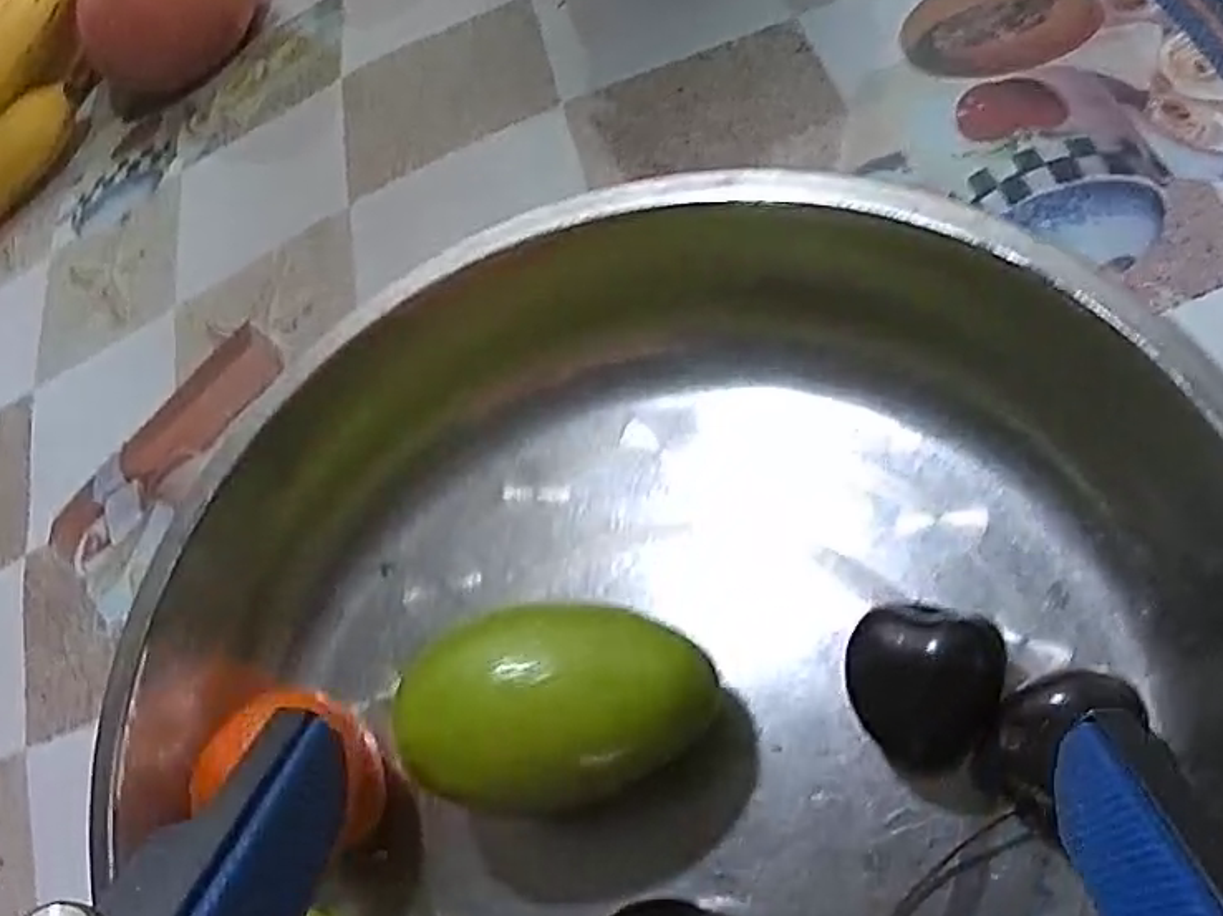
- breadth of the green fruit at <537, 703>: 3.5 centimetres
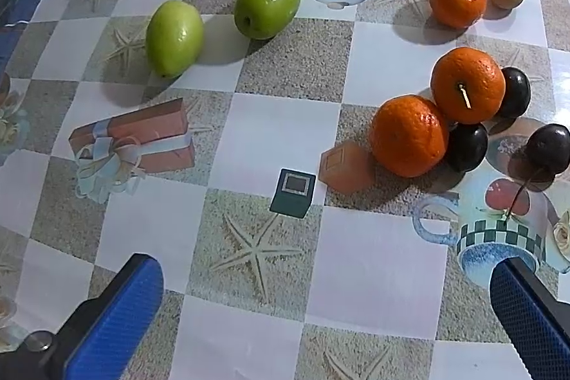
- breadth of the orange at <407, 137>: 3.8 centimetres
